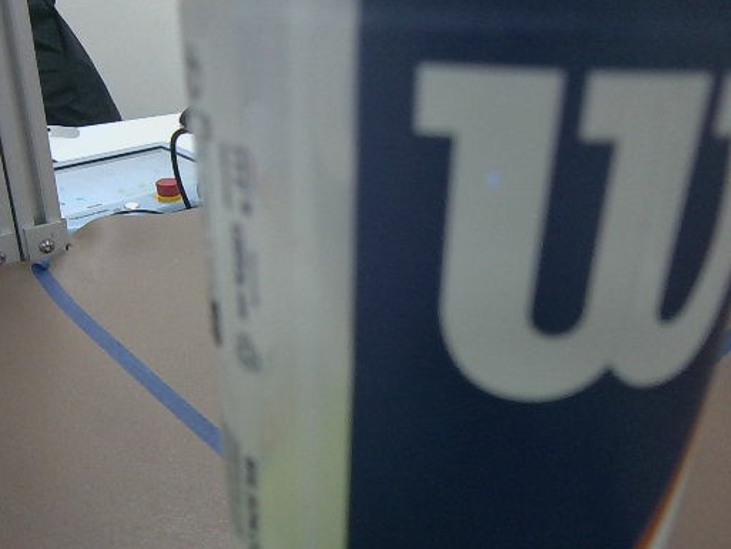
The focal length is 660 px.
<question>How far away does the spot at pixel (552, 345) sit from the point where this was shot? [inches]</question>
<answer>About 4.1 in</answer>
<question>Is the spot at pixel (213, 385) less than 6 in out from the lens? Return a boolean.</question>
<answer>False</answer>
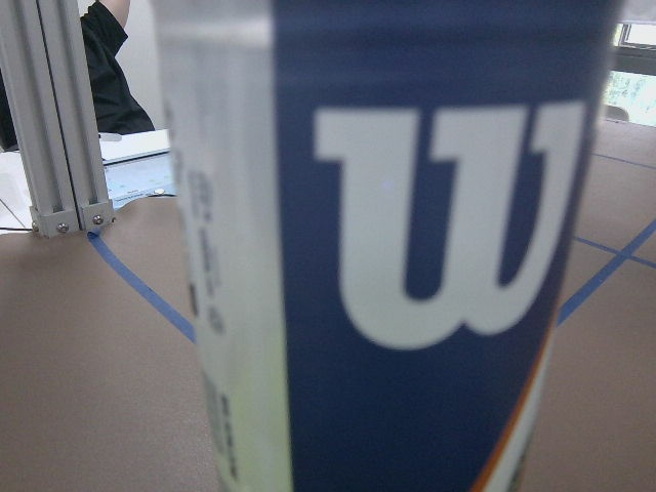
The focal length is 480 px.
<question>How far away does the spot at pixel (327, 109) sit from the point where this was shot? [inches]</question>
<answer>About 3.5 in</answer>
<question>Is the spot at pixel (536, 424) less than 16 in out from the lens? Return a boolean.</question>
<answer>True</answer>
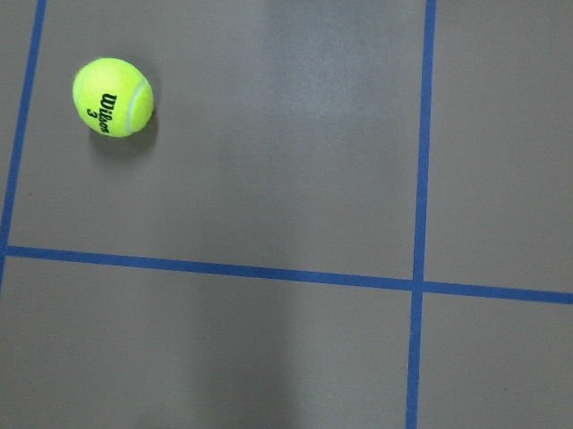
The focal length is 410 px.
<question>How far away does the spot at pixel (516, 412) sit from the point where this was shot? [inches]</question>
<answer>About 14.5 in</answer>
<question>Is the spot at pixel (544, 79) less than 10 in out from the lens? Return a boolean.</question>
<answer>False</answer>
